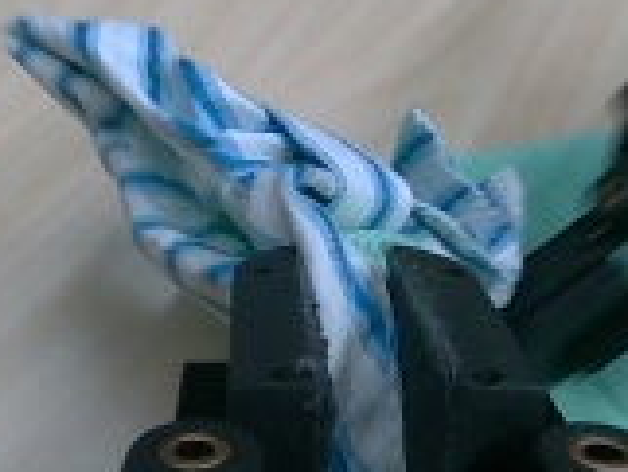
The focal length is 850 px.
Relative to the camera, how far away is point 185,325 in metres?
0.211

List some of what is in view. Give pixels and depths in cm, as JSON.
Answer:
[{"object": "blue-and-white striped cloth", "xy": [267, 177], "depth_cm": 12.6}]

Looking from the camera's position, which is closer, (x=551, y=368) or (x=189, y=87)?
(x=189, y=87)

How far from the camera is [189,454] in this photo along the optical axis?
72mm

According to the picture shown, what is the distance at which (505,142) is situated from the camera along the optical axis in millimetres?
265

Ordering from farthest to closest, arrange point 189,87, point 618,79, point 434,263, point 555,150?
point 618,79, point 555,150, point 189,87, point 434,263

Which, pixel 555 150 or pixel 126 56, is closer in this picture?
pixel 126 56

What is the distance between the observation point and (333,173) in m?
0.128

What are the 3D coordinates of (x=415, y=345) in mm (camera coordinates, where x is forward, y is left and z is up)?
(89, -10, -11)

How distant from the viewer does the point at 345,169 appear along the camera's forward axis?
0.130 meters

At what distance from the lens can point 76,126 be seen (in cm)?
24.5

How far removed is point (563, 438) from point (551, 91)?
22.5 cm

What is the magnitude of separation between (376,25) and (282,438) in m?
0.233

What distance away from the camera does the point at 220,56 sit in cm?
27.1

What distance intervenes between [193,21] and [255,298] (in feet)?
0.670

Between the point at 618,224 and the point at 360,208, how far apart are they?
0.078 metres

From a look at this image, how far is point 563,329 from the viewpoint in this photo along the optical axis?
182 mm

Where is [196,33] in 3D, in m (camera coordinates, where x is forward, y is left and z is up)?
(0.276, 0.038, 0.066)
